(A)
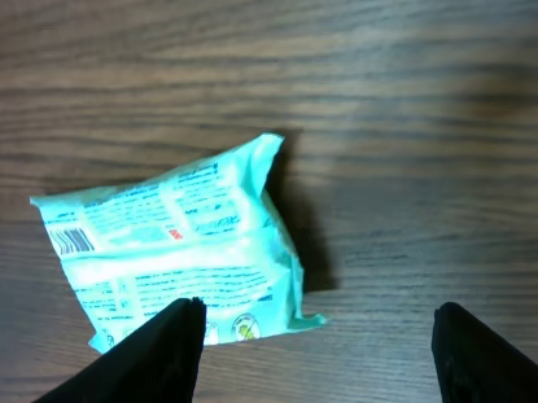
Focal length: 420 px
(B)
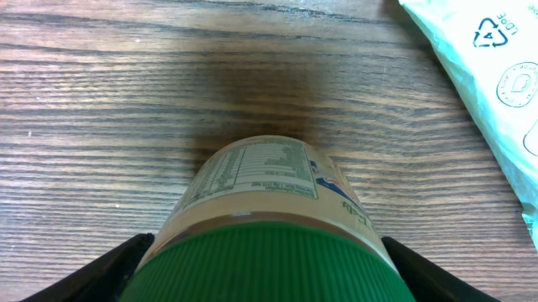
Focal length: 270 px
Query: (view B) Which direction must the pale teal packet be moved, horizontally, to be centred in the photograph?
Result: Left
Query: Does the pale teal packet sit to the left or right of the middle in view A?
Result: Left
